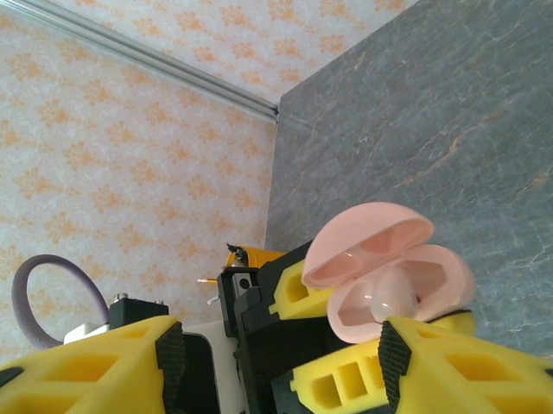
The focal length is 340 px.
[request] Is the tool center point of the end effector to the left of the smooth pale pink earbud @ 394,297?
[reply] Yes
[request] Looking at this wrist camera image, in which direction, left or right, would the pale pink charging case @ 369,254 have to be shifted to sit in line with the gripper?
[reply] left
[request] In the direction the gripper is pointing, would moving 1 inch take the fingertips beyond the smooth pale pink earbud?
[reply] Yes
